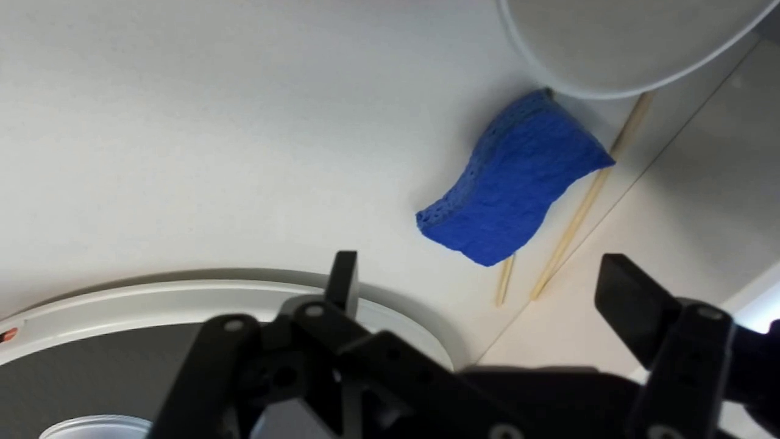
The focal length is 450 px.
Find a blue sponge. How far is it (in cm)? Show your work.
Pixel: (537, 151)
Opposite edges: (440, 243), (576, 121)
Size in pixels = √((576 − 440)² + (243 − 121)²) = 183 px
True size ≈ 11.1 cm
Depth = focal length × true size ÷ size in pixels = 450 × 11.1 ÷ 183 = 27.3 cm
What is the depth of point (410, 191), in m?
0.289
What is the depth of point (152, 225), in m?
0.269
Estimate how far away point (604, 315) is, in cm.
15.6
